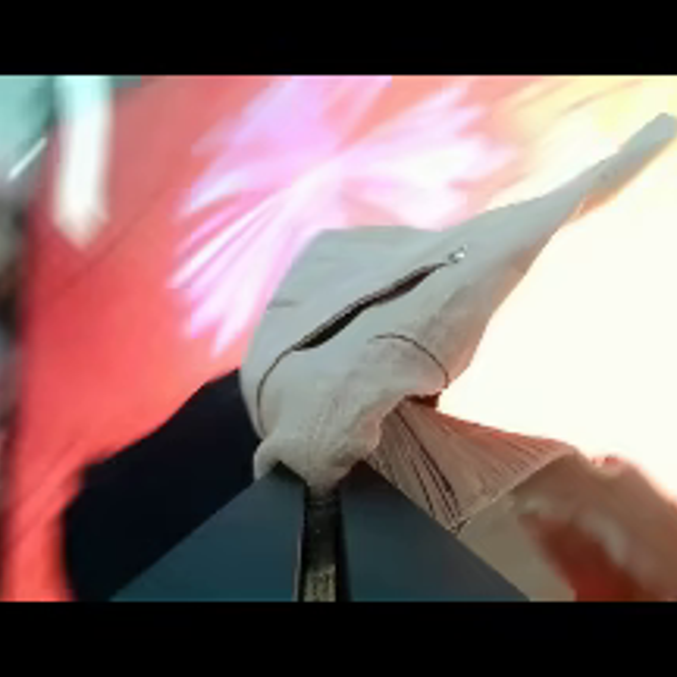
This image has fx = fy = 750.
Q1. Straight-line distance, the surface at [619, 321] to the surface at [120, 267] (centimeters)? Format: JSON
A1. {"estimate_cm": 51.2}

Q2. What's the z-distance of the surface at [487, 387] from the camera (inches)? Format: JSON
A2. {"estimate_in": 22.7}

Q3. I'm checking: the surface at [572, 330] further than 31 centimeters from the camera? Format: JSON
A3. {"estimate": true}

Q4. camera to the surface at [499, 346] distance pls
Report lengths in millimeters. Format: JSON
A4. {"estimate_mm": 583}

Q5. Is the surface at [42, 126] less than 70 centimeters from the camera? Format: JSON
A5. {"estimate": false}

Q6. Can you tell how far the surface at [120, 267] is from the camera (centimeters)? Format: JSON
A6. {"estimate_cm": 80.9}

